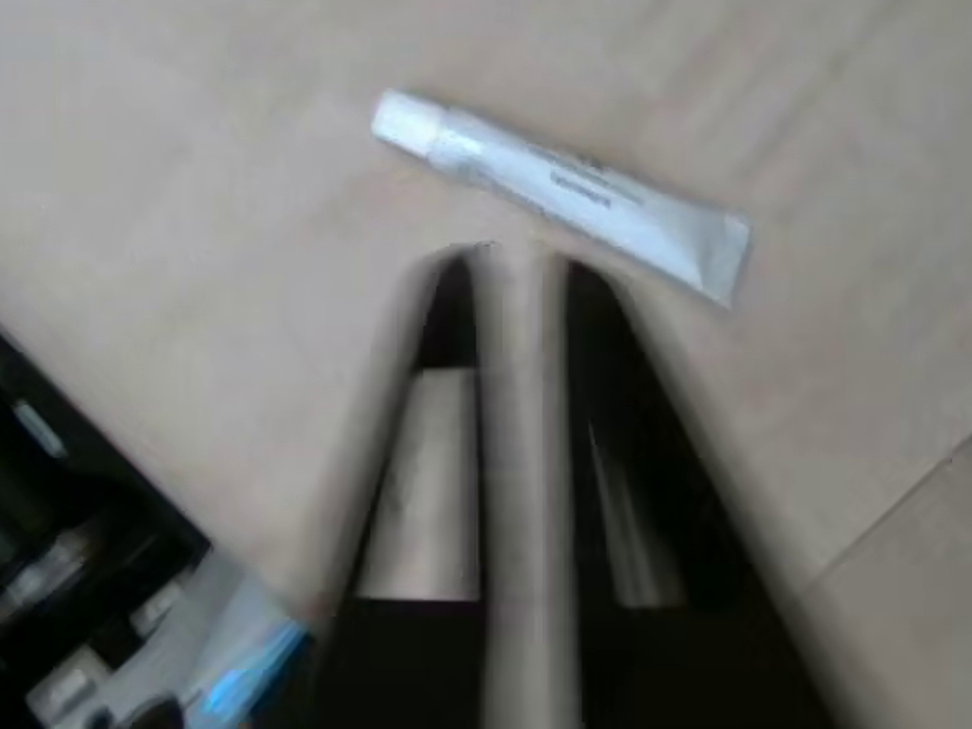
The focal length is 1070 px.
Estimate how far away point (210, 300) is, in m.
0.21
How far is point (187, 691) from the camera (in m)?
0.76
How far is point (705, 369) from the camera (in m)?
0.21
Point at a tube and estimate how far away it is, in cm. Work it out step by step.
Location: (566, 192)
Endpoints: (384, 94), (743, 267)
Span in pixels = sqrt((743 - 384)^2 + (267 - 94)^2) = 399 px
Actual span ≈ 7.7 cm
Distance = focal length * actual span / span in pixels = 1070 * 7.7 / 399 = 20.6 cm
